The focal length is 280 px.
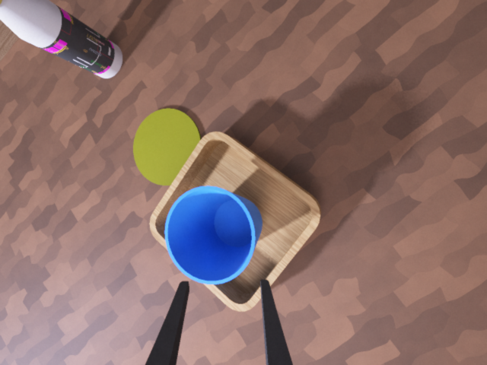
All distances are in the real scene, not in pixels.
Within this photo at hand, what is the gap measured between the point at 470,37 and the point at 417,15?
52 mm

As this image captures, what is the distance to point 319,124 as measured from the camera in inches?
11.95

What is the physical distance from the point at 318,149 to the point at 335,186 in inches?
1.74

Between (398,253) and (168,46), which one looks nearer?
(398,253)

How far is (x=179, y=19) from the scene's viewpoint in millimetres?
356

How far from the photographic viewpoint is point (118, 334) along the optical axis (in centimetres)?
38.0

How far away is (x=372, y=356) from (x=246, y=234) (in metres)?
0.181

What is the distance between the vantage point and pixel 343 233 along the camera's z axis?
0.295 m

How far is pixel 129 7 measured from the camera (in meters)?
0.379

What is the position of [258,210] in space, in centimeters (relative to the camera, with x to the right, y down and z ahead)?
(1.8, 3.3, 31.7)

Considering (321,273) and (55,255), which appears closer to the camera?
(321,273)

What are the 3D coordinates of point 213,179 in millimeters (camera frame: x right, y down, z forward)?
(-37, -3, 337)

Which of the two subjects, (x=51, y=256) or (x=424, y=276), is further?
(x=51, y=256)

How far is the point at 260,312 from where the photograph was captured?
321mm

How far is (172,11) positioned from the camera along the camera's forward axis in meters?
0.359

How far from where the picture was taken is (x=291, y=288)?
1.020 ft

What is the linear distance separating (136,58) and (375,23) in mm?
298
